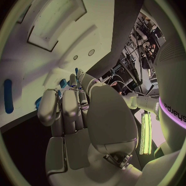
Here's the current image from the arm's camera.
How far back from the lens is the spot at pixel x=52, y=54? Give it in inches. 3.2 inches.
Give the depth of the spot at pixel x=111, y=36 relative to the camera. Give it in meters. 0.138 meters.
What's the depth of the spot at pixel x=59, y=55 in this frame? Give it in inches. 3.7 inches.
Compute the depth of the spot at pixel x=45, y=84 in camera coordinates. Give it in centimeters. 12.3 centimeters.
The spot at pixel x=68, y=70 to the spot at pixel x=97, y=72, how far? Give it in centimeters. 29.1 centimeters.
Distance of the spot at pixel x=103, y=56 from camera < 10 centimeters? Nope.
